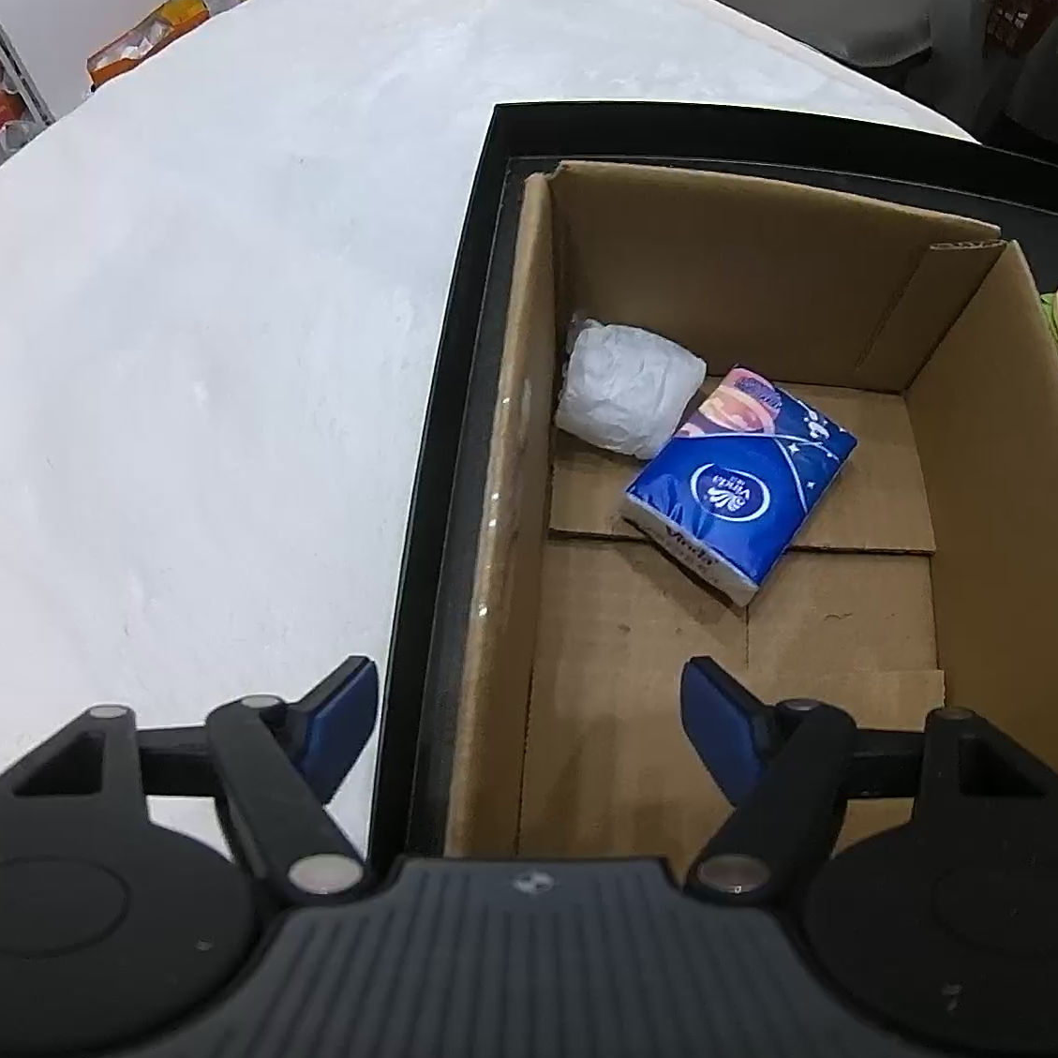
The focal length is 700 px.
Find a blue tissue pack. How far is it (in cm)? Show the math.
Location: (734, 484)
Opposite edges: (677, 433), (801, 524)
Apparent span = √((801 − 677)² + (524 − 433)²) = 154 px
Real span ≈ 4.9 cm
Distance from the camera = focal length × real span ÷ apparent span = 700 × 4.9 ÷ 154 = 22.3 cm
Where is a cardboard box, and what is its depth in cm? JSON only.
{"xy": [947, 573], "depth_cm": 20.7}
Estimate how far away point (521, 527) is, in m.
0.166
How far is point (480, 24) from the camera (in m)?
0.403
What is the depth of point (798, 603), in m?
0.222
